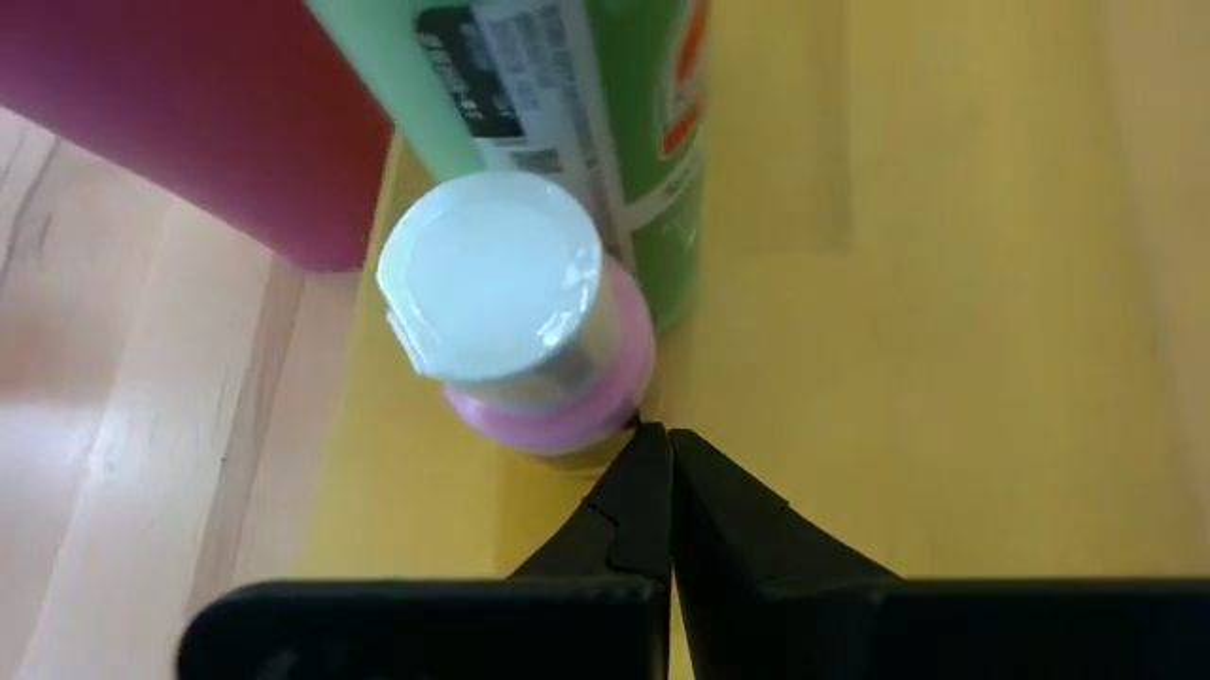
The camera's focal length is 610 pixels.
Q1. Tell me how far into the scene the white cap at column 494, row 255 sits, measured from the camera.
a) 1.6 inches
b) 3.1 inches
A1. b) 3.1 inches

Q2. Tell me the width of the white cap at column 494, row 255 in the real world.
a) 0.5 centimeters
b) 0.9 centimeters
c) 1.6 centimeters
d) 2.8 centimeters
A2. d) 2.8 centimeters

